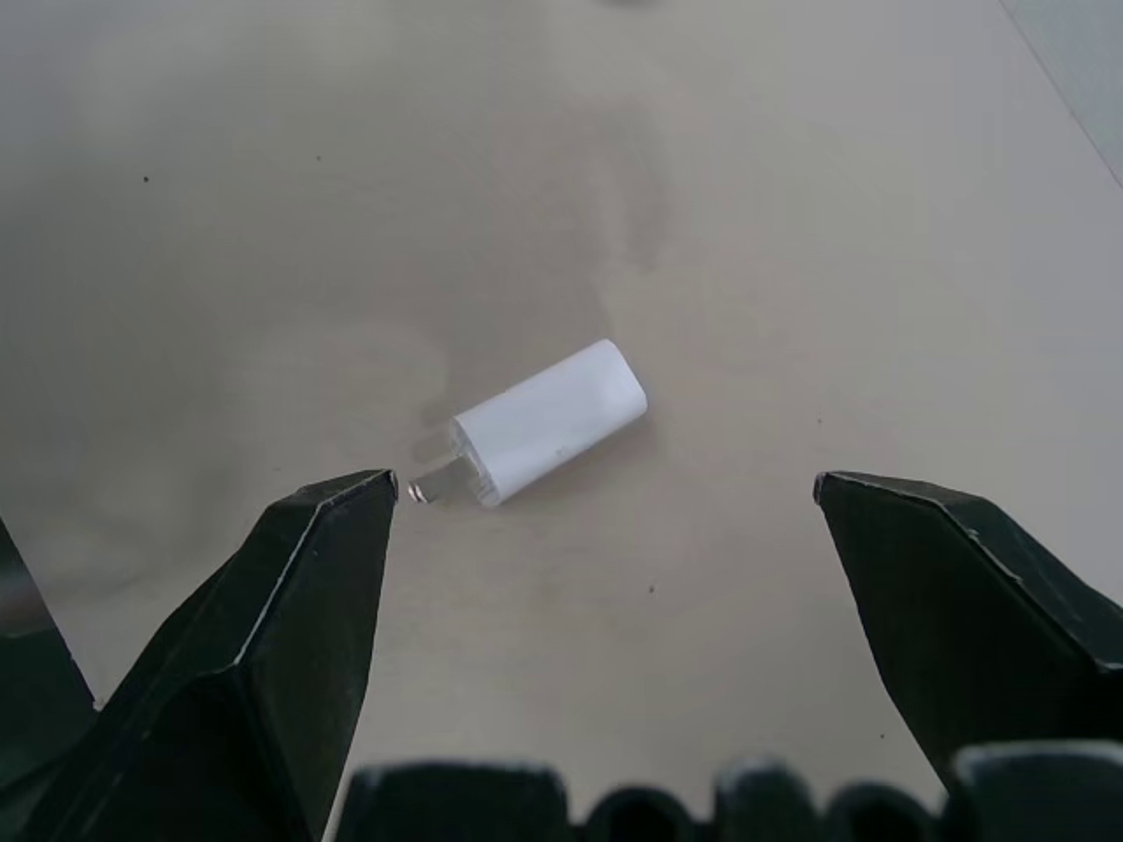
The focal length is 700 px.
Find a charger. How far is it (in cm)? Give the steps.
Pixel: (546, 423)
Edge pixels: (415, 498), (629, 367)
Apparent span = √((629 - 415)² + (498 - 367)²) = 251 px
Actual span ≈ 6.6 cm
Depth = focal length × actual span / apparent span = 700 × 6.6 / 251 = 18.4 cm
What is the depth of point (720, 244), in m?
0.22
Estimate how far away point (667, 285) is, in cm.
21.2
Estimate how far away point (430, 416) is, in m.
0.19
